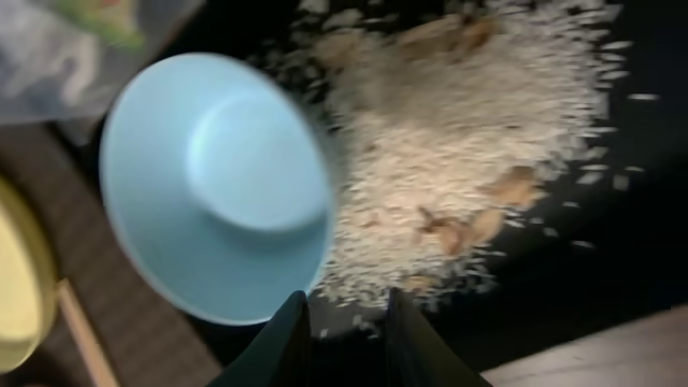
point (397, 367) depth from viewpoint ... 7.7 centimeters
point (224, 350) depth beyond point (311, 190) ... 4.8 centimeters
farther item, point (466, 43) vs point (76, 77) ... point (76, 77)
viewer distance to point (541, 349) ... 16.9 centimeters
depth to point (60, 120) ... 22.1 centimeters
